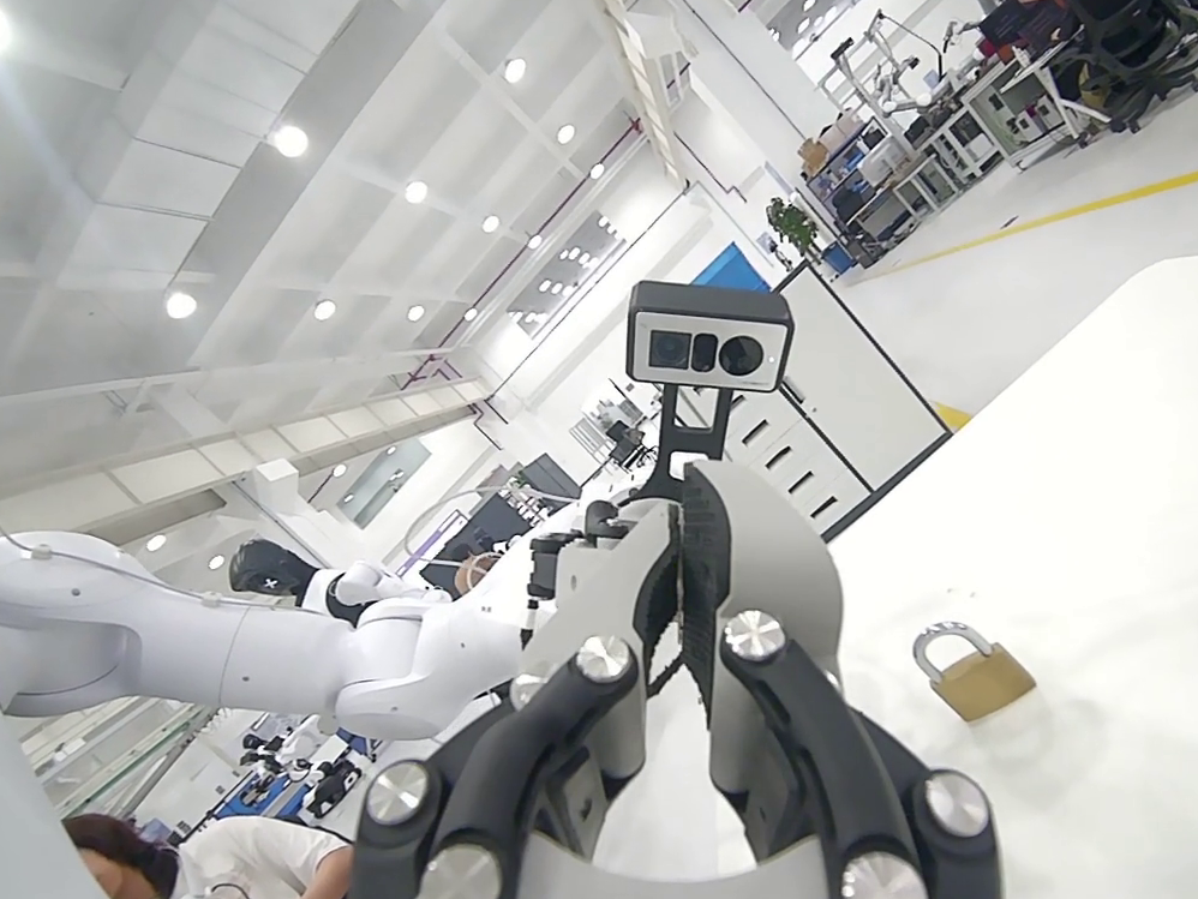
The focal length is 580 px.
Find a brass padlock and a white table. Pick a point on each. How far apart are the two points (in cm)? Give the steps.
Brass padlock: pixel (974, 671), depth ≈ 30.7 cm
White table: pixel (1197, 473), depth ≈ 31.3 cm
Gap in the image plane ≈ 17.5 cm
Depth gap = 31.3 - 30.7 = 0.6 cm
Distance = √(gap in the image plane² + depth gap²) = √(17.5² + 0.6²) = 17.5 cm
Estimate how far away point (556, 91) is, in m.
5.177
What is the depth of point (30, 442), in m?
3.348
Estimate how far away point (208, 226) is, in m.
3.409
